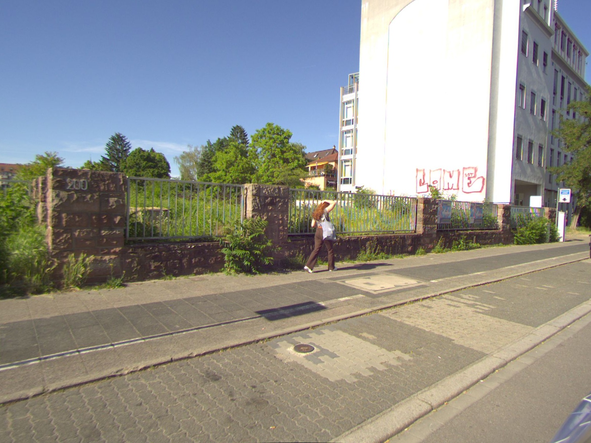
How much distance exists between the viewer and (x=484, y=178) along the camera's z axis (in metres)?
25.3

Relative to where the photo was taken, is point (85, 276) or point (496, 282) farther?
point (496, 282)

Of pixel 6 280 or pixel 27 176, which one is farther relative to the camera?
pixel 27 176

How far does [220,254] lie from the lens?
24.3 ft

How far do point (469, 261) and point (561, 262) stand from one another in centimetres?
322

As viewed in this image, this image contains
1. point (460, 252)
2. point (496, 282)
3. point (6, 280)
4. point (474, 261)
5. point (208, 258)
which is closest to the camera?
point (6, 280)

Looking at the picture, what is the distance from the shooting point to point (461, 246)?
45.4 feet

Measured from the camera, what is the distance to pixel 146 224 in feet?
27.4

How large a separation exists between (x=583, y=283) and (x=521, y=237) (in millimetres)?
9990

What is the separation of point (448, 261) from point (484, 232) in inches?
236

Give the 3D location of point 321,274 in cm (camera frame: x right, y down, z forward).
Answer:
(54, 106, 763)

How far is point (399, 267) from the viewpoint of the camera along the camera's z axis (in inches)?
357

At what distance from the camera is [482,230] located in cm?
1503

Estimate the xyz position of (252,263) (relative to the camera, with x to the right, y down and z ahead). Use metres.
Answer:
(-0.87, 0.82, 7.60)

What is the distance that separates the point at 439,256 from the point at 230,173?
2110 inches

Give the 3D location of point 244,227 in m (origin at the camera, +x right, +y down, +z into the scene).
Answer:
(-1.11, 0.14, 8.00)

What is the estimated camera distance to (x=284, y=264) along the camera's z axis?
8.46 meters

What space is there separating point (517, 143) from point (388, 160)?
9.99 metres

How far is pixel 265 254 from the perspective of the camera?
317 inches

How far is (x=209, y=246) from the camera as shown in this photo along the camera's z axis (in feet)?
23.8

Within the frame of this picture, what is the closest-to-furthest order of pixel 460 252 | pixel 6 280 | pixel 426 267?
pixel 6 280
pixel 426 267
pixel 460 252

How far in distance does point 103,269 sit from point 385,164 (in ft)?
95.3

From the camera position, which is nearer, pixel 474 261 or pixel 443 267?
pixel 443 267
